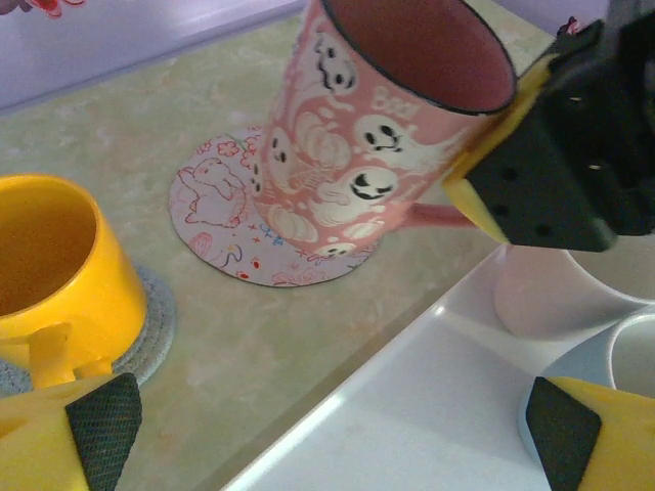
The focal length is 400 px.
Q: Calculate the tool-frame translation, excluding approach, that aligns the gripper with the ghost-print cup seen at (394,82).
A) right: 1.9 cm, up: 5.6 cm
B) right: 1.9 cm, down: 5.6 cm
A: A
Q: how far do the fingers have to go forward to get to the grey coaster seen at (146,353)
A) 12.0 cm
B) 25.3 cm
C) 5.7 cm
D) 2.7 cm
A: A
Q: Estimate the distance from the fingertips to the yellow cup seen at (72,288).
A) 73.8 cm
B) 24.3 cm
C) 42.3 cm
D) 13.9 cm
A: D
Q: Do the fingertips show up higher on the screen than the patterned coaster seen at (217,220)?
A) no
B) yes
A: A
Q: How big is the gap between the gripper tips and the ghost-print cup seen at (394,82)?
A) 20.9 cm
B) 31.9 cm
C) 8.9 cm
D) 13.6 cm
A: C
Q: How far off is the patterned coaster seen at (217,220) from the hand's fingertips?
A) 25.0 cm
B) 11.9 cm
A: A
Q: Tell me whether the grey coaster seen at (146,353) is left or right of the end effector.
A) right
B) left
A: B
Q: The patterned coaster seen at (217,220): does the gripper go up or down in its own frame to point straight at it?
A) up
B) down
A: B
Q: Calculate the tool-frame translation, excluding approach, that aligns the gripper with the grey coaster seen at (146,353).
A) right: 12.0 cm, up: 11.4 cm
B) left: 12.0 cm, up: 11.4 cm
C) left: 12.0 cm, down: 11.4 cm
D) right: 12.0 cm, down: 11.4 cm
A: C
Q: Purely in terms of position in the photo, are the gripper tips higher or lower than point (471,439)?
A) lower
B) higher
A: B
